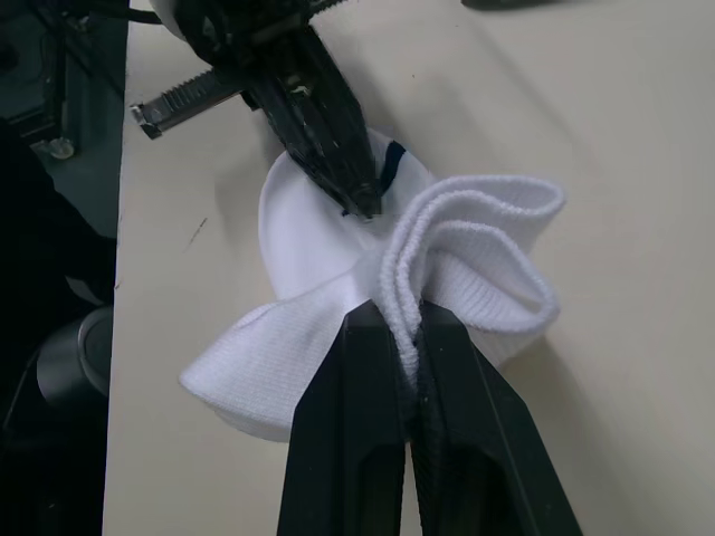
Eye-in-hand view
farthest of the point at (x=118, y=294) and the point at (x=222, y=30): The point at (x=118, y=294).
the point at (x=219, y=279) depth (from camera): 19.6 cm.
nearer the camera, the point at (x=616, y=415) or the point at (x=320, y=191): The point at (x=616, y=415).
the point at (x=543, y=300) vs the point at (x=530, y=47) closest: The point at (x=543, y=300).
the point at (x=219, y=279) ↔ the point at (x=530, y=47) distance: 19.3 cm.
